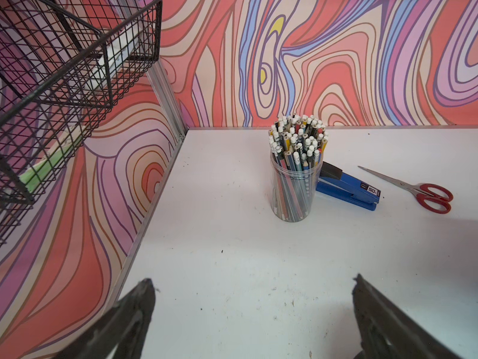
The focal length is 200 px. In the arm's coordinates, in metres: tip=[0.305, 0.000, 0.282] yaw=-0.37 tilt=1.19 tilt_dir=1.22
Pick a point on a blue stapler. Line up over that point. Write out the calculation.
Blue stapler: at (350, 189)
Where the gripper would land: (262, 341)
Error right in the picture: about 0.187 m
Error up in the picture: about 0.222 m
Picture right, in the arm's axes = (cos(yaw), sin(yaw)) = (cos(-0.37), sin(-0.37)) = (0.932, -0.362)
Picture up, in the arm's axes = (-sin(yaw), cos(yaw)) = (0.362, 0.932)
Move = error right * picture right + error up * picture up = 0.187 * (0.932, -0.362) + 0.222 * (0.362, 0.932) = (0.255, 0.139) m
New position = tip + move = (0.305, 0.000) + (0.255, 0.139) = (0.560, 0.139) m
Distance to move = sqrt(0.255^2 + 0.139^2) = 0.290 m
Lined up already (within 0.02 m)? 0.290 >= 0.02, so no
